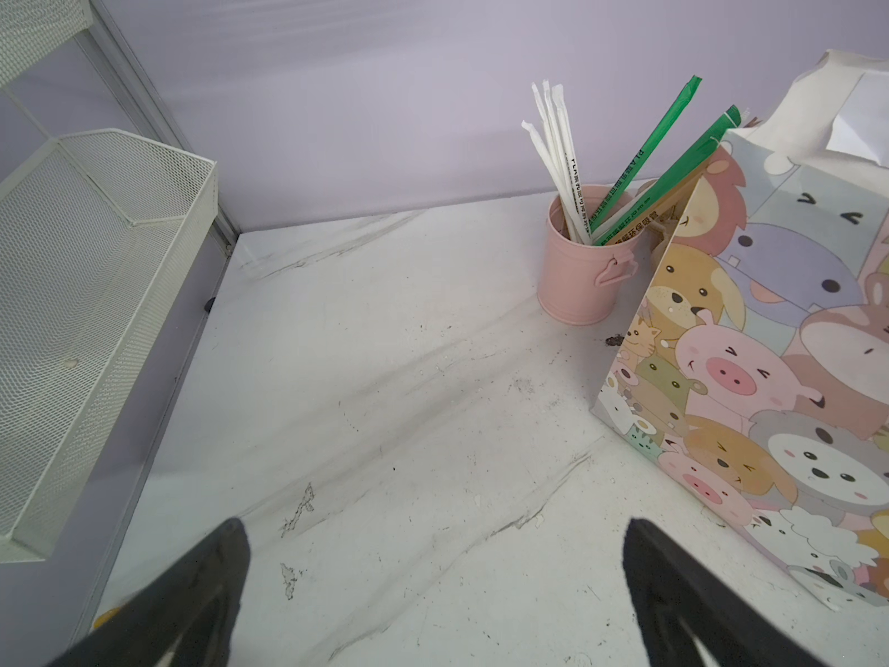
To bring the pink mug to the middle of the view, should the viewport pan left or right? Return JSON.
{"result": "right"}
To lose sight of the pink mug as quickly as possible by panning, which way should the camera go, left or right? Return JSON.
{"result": "left"}
